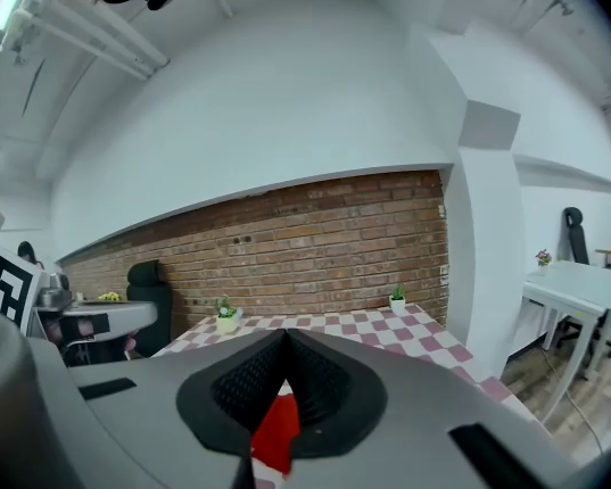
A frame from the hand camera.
[request] distance from camera to the spot at pixel (315, 293)?
[reply] 869 millimetres
[request] distance from camera to the spot at pixel (387, 246)?
[reply] 819 millimetres
[request] distance from camera to the spot at pixel (322, 138)?
[reply] 684 millimetres
[request] distance from camera to the spot at pixel (176, 224)?
[reply] 933 millimetres
